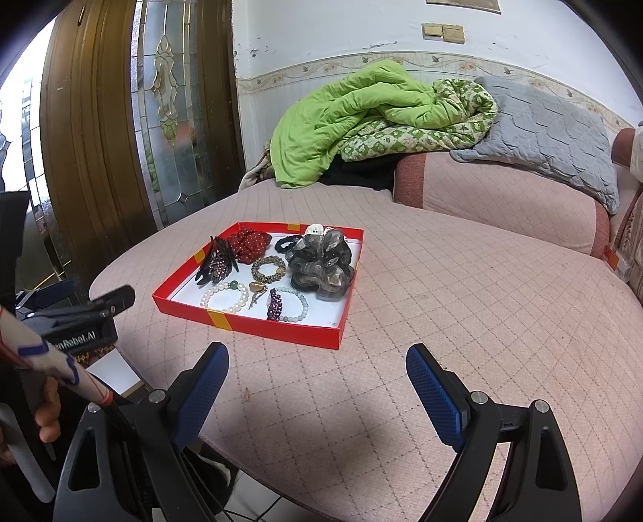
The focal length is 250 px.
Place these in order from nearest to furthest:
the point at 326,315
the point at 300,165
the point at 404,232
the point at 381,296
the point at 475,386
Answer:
the point at 475,386
the point at 326,315
the point at 381,296
the point at 404,232
the point at 300,165

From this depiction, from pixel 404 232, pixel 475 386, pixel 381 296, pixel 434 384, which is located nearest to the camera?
pixel 434 384

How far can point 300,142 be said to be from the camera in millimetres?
741

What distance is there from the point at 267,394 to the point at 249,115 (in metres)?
1.368

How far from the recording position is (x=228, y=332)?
0.274 metres

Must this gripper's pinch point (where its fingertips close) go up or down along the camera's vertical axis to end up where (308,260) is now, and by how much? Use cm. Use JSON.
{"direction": "up", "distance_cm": 5.9}

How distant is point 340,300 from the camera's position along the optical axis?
0.311 metres

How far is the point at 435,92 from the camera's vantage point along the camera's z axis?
63.0cm

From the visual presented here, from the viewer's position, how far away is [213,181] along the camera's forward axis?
1.102 m

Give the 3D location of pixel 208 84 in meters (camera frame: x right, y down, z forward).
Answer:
(-0.534, -0.946, 0.843)

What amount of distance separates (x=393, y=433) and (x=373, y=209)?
56.8 centimetres

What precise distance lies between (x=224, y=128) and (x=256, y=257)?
41.42 inches

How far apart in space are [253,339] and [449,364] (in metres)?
0.216

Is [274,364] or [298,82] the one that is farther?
[298,82]

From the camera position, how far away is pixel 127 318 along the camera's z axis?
1.013ft

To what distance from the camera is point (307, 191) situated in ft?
2.469

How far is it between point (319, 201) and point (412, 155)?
1.077 ft

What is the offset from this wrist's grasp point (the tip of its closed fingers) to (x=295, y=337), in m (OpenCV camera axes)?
(-0.025, 0.025, 0.123)

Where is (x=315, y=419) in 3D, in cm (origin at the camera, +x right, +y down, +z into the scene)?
(-0.2, 12.3, 18.9)

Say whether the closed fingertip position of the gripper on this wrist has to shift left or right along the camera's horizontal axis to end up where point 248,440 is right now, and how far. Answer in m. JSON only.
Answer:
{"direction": "left", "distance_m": 0.060}

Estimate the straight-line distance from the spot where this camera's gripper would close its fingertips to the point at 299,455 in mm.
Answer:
113

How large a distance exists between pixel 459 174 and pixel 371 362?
2.070 feet

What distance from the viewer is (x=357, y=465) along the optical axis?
15.1cm

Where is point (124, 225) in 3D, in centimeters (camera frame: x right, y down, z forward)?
(-77.9, -21.0, 75.9)

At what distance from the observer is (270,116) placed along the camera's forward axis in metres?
1.087

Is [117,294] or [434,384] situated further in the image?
[117,294]

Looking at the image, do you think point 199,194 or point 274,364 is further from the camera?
point 199,194
